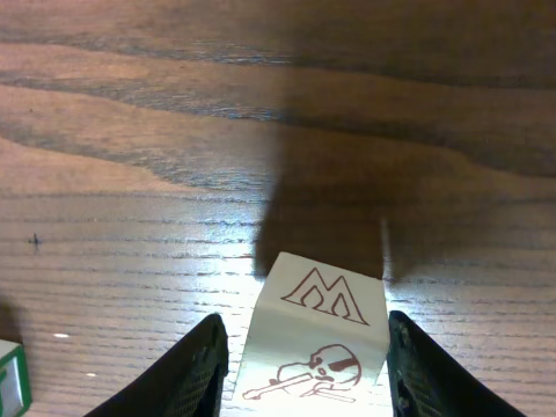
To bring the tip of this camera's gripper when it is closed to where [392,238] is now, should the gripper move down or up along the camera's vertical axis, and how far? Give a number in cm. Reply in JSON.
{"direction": "up", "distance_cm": 2.6}

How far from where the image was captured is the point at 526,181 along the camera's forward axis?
0.092 metres

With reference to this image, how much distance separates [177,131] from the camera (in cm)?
10.7

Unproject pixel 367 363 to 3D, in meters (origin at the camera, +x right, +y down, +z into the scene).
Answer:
(0.020, 0.033, 0.080)

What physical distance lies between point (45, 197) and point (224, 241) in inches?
2.33

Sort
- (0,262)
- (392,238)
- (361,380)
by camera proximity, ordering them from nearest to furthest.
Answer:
(361,380)
(392,238)
(0,262)

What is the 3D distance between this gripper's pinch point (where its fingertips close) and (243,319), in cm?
3.0

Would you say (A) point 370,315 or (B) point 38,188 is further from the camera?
(B) point 38,188

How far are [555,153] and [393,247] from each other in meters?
0.046

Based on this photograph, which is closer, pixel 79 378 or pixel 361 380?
pixel 361 380

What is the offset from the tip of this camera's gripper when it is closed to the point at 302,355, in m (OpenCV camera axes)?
(0.000, -0.003, -0.013)

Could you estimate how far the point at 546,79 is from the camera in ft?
0.279

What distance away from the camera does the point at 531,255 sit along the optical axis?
97 millimetres

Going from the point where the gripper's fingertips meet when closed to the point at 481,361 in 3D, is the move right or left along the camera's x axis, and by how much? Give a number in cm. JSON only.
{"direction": "right", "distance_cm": 5.5}

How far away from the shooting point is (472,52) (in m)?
0.087

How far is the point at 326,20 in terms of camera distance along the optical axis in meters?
0.091

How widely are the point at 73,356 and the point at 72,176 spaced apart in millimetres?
67

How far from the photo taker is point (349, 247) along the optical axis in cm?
10.6

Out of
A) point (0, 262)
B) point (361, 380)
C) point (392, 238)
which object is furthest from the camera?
point (0, 262)

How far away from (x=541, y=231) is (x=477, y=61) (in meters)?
0.047

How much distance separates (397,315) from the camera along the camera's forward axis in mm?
89

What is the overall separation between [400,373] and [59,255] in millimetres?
111

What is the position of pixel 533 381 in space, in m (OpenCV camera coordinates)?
(0.076, 0.051, 0.106)

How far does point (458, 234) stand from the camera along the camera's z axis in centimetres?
9.9

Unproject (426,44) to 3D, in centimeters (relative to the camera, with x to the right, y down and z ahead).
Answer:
(3.6, -4.0, 8.8)

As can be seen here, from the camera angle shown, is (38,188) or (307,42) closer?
(307,42)
